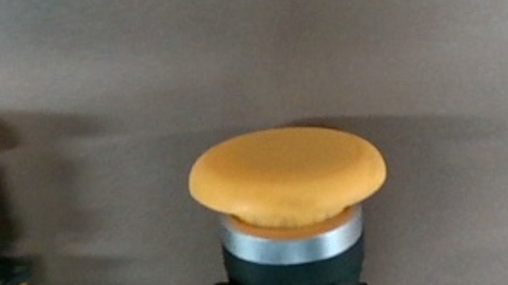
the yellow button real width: 4 cm
